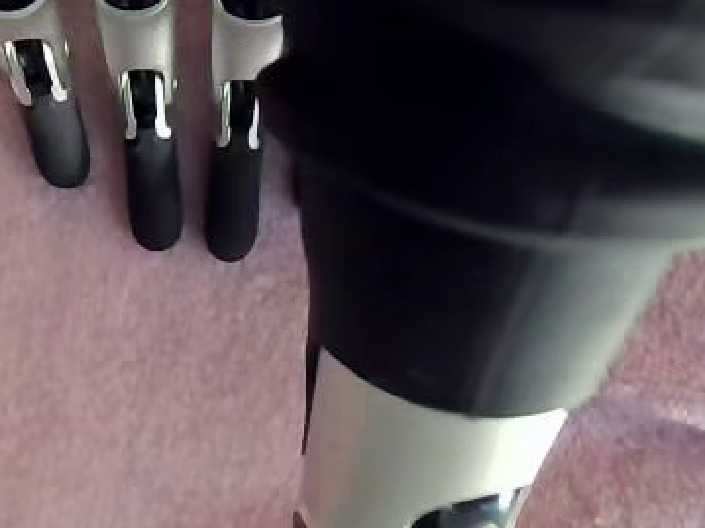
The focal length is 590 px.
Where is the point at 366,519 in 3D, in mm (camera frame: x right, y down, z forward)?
(1, 31, 76)

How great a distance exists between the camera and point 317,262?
0.066 metres

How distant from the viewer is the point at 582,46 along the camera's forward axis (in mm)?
47

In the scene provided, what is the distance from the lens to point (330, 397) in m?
0.072

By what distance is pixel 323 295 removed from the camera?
6.6cm

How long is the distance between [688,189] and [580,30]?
0.051 feet

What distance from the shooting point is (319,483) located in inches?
3.17

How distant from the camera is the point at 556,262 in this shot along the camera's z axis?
5.4 cm

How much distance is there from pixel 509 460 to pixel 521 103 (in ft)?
0.129

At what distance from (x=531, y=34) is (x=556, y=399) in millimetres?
37

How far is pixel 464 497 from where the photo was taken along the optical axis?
0.231 feet

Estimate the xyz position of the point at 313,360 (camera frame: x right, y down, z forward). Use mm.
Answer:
(-5, 12, 74)

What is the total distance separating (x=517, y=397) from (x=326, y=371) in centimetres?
2.1

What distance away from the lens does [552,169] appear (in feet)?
0.161

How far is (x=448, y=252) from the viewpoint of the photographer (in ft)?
0.175

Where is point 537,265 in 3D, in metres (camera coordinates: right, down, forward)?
(0.015, 0.000, 0.054)
